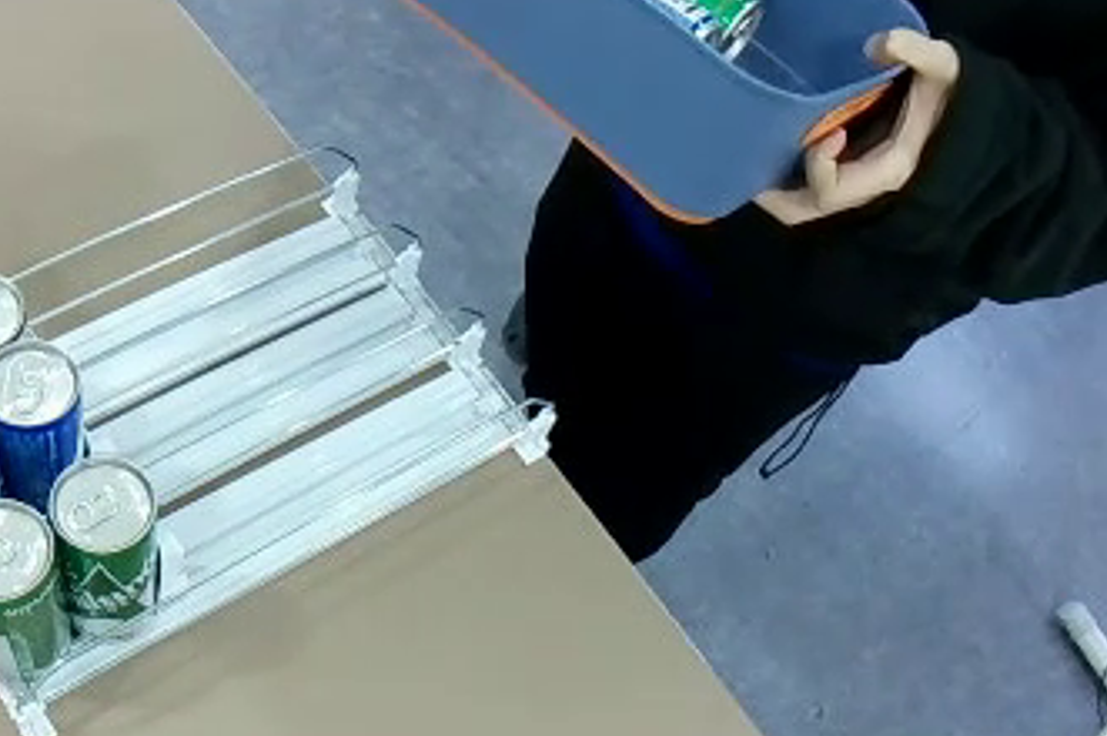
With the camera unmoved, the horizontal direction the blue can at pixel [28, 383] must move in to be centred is right.
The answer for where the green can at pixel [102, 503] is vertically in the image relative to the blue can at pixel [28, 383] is down.
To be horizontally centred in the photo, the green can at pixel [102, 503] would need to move right.
